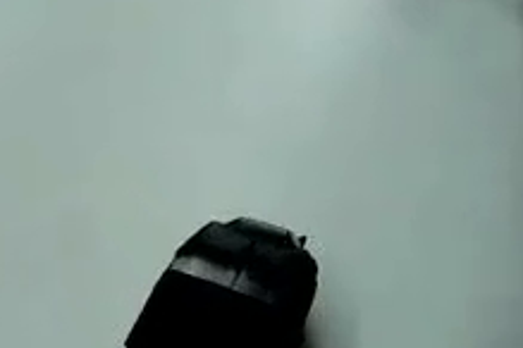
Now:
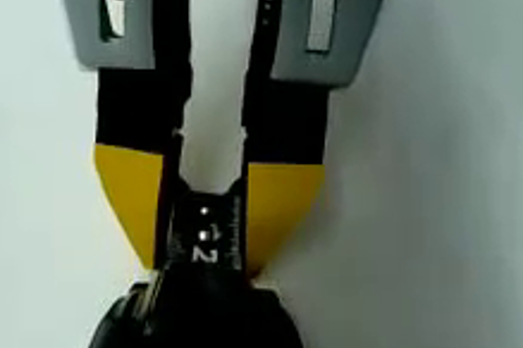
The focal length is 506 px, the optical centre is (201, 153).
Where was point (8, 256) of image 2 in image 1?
[146, 229]
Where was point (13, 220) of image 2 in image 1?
[158, 208]
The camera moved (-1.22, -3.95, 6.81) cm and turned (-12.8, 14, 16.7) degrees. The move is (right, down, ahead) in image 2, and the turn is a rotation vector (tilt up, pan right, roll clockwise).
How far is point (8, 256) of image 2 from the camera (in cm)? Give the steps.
Same point in image 1: (146, 229)
Lens distortion: too large to triangulate
Estimated depth ≈ 17.5 cm
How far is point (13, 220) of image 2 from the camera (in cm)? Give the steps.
Same point in image 1: (158, 208)
Lens distortion: too large to triangulate
Estimated depth ≈ 18.2 cm
